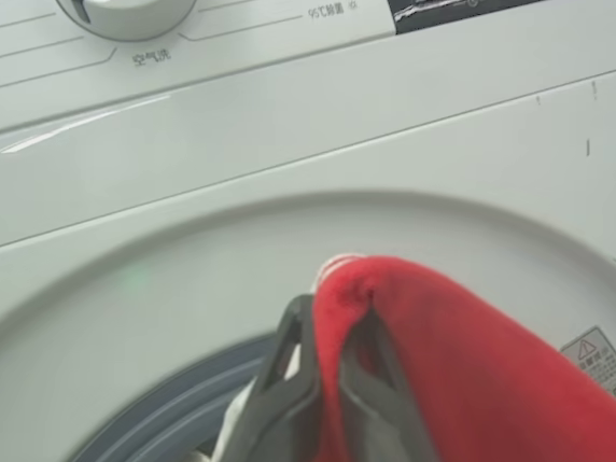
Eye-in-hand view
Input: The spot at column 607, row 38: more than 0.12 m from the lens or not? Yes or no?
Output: Yes
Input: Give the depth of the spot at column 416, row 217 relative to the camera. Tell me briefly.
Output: Somewhere near 0.244 m.
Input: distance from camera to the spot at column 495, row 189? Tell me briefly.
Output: About 0.238 m from the camera.
